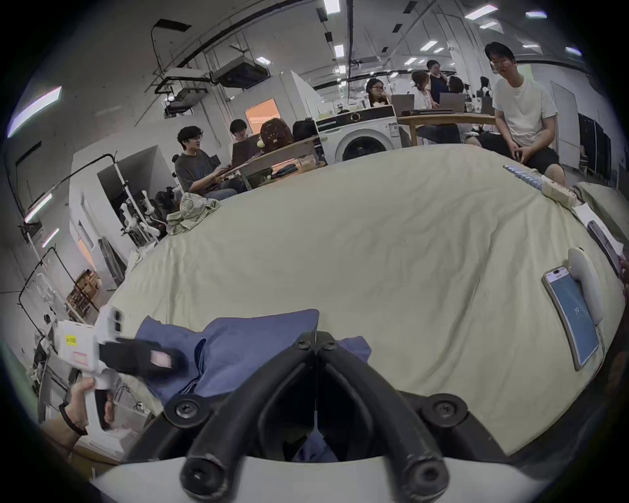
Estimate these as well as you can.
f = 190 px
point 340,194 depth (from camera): 52 cm.
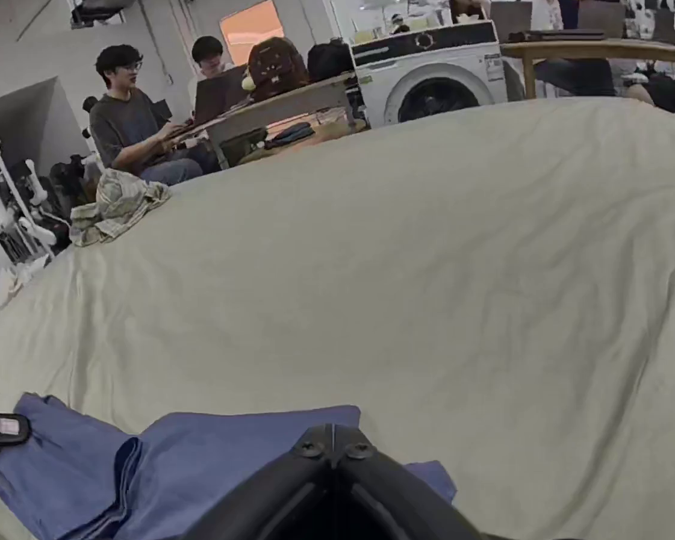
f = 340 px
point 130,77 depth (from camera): 142 cm.
